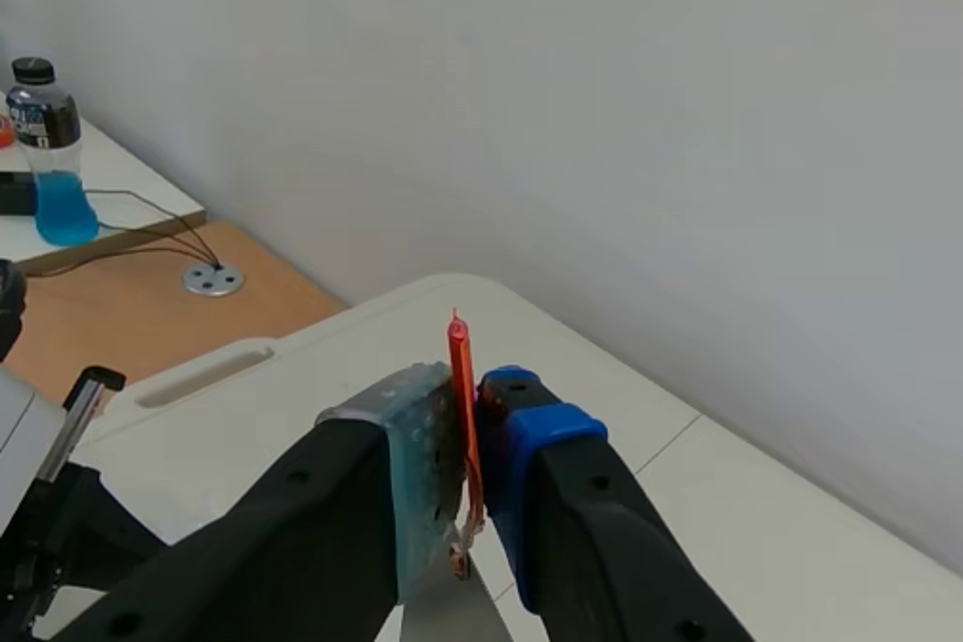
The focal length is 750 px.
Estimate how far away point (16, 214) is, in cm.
96.8
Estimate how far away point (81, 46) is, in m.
1.126
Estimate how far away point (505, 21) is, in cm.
66.1
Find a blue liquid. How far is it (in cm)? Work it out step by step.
Pixel: (65, 220)
Opposite edges: (65, 172), (68, 244)
Span in the image = √((68 − 65)² + (244 − 172)²) = 72 px
Real span ≈ 9.1 cm
Distance = focal length × real span / span in the image = 750 × 9.1 / 72 = 94.8 cm
